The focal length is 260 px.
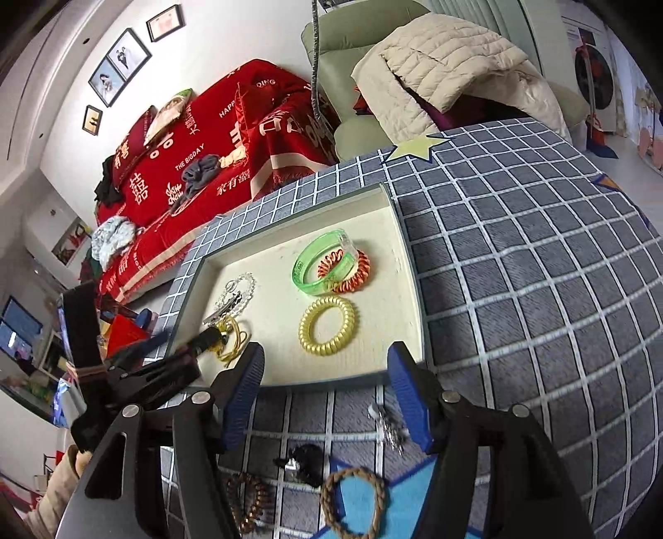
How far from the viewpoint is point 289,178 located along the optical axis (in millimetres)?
897

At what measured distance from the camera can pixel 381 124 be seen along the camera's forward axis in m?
0.562

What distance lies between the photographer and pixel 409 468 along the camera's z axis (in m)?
0.129

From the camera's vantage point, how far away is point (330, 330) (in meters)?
0.223

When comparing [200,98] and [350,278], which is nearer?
[350,278]

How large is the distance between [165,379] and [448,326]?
21.8 centimetres

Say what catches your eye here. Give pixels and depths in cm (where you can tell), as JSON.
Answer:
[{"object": "black clip", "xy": [305, 458], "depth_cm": 15.2}, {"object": "brown braided bracelet", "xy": [352, 473]}, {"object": "yellow spiral tie", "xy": [309, 338]}, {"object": "dark bead bracelet", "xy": [249, 510]}]

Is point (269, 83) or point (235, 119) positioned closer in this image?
point (269, 83)

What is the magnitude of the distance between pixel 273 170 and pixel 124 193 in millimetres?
1803

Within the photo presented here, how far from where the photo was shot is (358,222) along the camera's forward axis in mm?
298

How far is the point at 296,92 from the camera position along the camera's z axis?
1138 millimetres

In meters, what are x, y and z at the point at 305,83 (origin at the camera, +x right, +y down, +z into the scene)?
(-0.115, -1.185, 1.168)

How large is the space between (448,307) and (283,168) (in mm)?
853

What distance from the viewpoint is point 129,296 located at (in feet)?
5.446

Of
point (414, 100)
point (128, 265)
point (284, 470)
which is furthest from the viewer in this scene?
point (128, 265)

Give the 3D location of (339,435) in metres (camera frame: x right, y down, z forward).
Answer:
(0.011, 0.113, 0.165)

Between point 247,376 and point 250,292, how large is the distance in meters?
0.221

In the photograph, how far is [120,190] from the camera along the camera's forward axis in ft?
5.311
